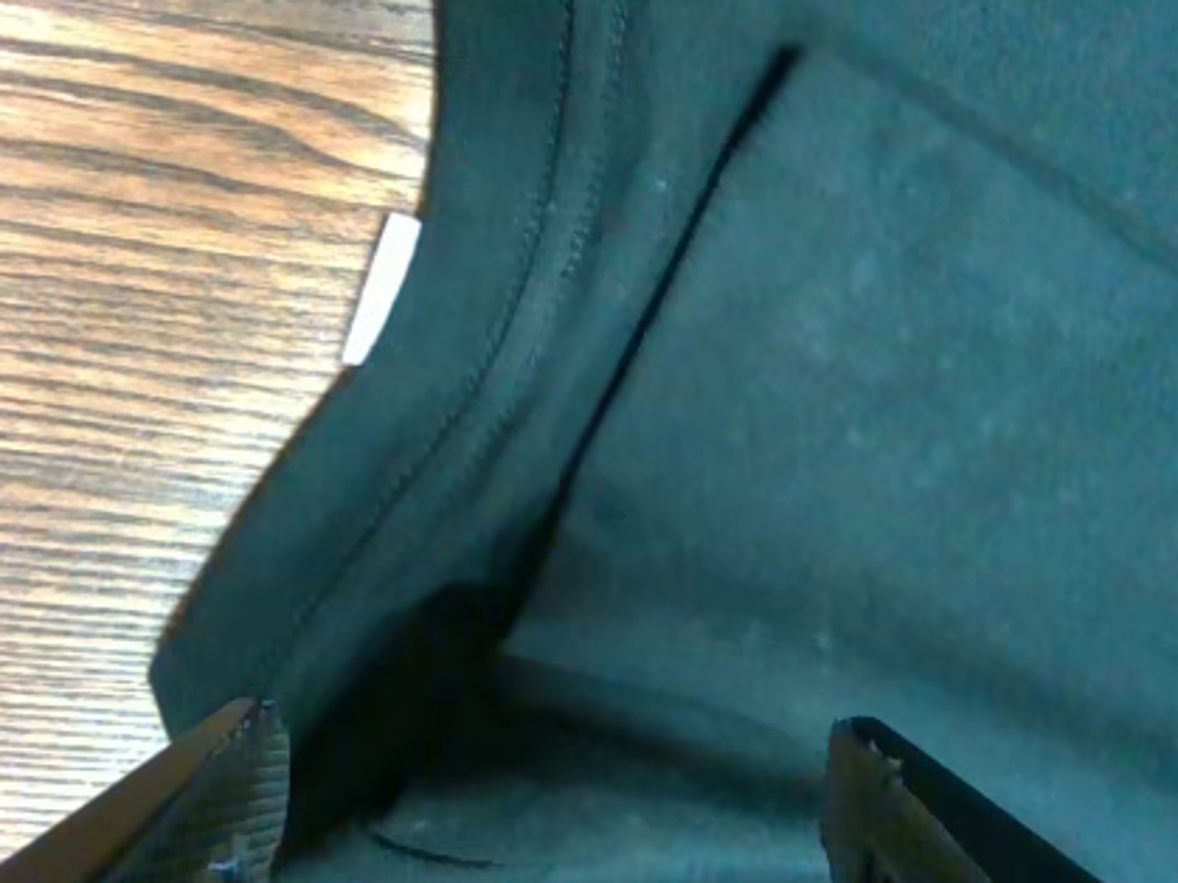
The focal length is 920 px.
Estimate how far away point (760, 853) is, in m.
0.187
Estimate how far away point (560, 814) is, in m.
0.179
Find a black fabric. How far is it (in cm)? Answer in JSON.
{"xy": [892, 406], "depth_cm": 16.3}
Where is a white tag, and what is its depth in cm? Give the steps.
Location: (395, 251)
Edge pixels: (355, 365), (405, 215)
Size in the image = √((405 - 355)² + (365 - 215)²) = 158 px
Physical size ≈ 2.6 cm
Distance from the camera = focal length · physical size / size in the image = 920 · 2.6 / 158 = 15.1 cm
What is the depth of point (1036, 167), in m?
0.153
